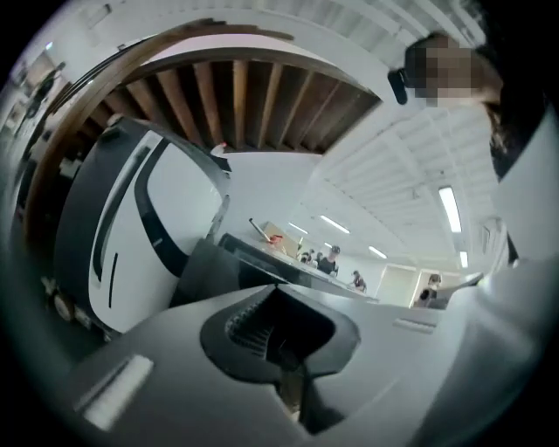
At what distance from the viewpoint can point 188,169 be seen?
15.59 inches

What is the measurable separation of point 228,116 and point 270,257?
1471 mm

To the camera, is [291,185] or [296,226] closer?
[291,185]

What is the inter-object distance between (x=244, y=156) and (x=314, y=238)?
203.85 inches

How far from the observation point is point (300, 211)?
4.811 metres

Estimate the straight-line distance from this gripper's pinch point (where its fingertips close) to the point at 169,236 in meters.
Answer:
0.459

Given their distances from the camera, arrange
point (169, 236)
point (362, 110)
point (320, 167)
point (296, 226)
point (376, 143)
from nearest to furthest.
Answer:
point (169, 236) < point (362, 110) < point (376, 143) < point (320, 167) < point (296, 226)

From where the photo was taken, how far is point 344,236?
193.28 inches

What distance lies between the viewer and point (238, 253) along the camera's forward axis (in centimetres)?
28.2

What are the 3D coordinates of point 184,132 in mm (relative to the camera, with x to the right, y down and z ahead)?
(-994, -947, 1086)

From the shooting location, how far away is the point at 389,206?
7.938 ft

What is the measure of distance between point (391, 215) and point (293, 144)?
288.8cm

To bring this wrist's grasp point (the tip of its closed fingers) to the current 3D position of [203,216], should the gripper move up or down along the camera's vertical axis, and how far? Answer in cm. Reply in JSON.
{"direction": "up", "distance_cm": 7.0}

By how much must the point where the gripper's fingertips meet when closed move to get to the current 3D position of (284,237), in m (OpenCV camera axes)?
(0.083, 0.187, 1.677)

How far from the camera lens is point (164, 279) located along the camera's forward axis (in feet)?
1.145

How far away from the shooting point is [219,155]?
751 mm

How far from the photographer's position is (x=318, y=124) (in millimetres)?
1400

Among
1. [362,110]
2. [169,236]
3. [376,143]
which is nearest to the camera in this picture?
[169,236]

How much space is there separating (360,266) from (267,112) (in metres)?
7.075

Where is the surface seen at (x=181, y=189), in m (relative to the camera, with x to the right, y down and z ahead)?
(-0.332, -0.108, 0.391)

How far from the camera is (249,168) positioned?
1714 millimetres

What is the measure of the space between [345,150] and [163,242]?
205.0cm

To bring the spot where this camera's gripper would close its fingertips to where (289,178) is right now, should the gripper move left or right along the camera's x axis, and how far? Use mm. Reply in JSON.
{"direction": "right", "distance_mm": 169}

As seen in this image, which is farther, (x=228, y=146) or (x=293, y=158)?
(x=293, y=158)

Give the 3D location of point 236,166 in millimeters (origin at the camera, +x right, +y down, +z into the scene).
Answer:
(-555, -729, 1663)

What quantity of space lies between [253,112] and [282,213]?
1304 mm
